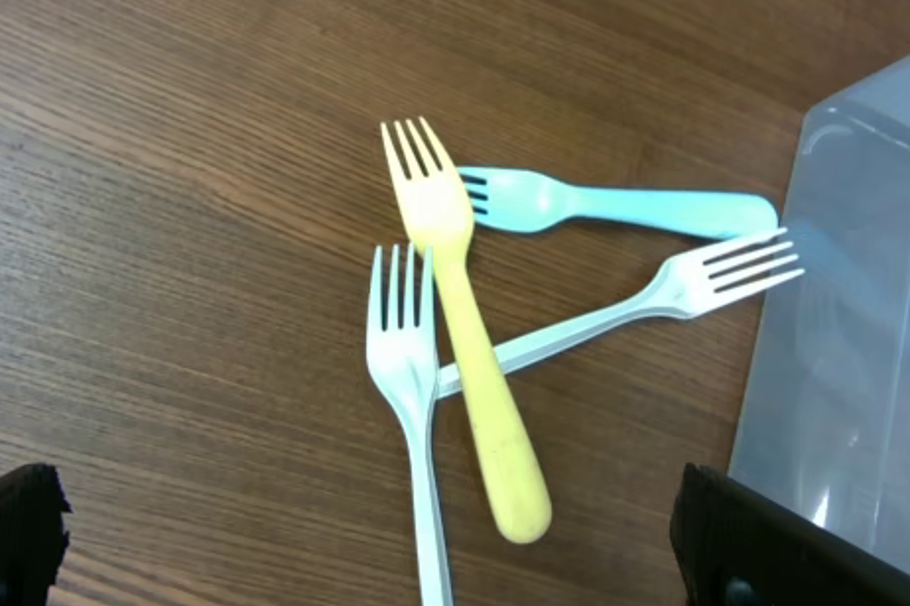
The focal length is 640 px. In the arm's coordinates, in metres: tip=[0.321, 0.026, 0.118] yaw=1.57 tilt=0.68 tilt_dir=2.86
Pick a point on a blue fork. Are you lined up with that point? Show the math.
Blue fork: at (607, 207)
Going straight down, the gripper lands at: (285, 439)
Error right in the picture ≈ 0.127 m
Error up in the picture ≈ 0.091 m
Picture right, in the arm's axes = (cos(yaw), sin(yaw)) = (cos(1.57), sin(1.57)) = (0.001, 1.000)
Picture up, in the arm's axes = (-sin(yaw), cos(yaw)) = (-1.000, 0.001)
Move = error right · picture right + error up · picture up = 0.127 · (0.001, 1.000) + 0.091 · (-1.000, 0.001) = (-0.091, 0.127) m
Target = tip + move = (0.321, 0.026) + (-0.091, 0.127) = (0.230, 0.153) m
Length of the move = √((-0.091)² + 0.127²) = 0.156 m
Lined up (within 0.02 m)? 0.156 ≥ 0.02, so no
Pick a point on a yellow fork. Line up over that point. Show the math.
Yellow fork: at (469, 361)
Going straight down, the gripper lands at: (285, 439)
Error right in the picture ≈ 0.065 m
Error up in the picture ≈ 0.028 m
Picture right, in the arm's axes = (cos(yaw), sin(yaw)) = (cos(1.57), sin(1.57)) = (0.001, 1.000)
Picture up, in the arm's axes = (-sin(yaw), cos(yaw)) = (-1.000, 0.001)
Move = error right · picture right + error up · picture up = 0.065 · (0.001, 1.000) + 0.028 · (-1.000, 0.001) = (-0.028, 0.065) m
Target = tip + move = (0.321, 0.026) + (-0.028, 0.065) = (0.293, 0.091) m
Length of the move = √((-0.028)² + 0.065²) = 0.071 m
Lined up already (within 0.02 m)? 0.071 ≥ 0.02, so no
